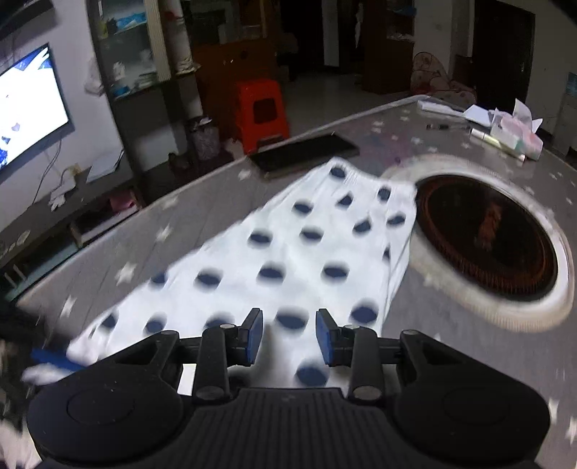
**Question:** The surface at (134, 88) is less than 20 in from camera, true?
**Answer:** no

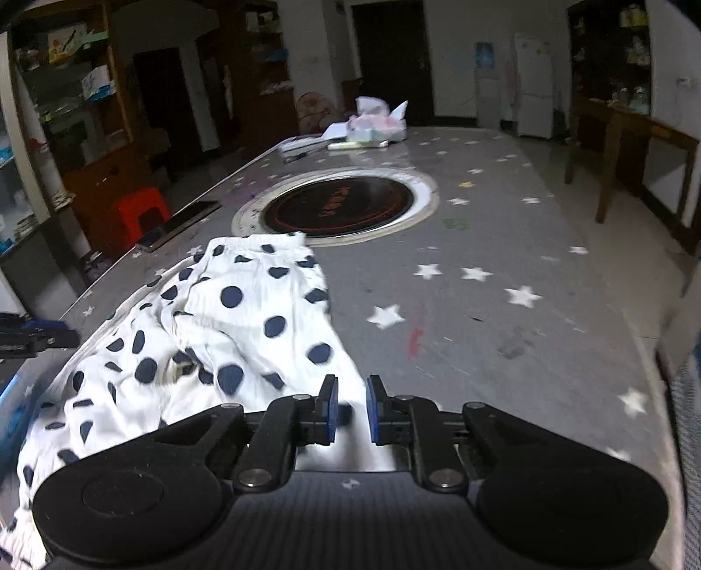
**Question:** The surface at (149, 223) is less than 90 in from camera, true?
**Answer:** yes

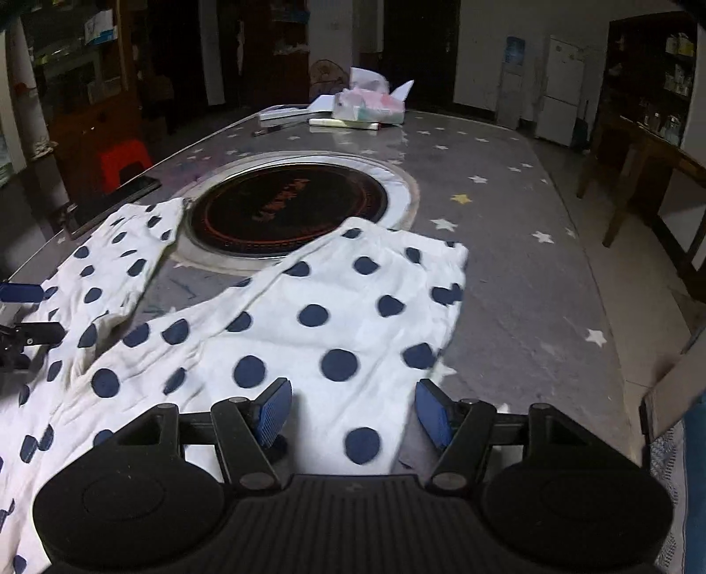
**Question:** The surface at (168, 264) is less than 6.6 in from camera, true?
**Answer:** no

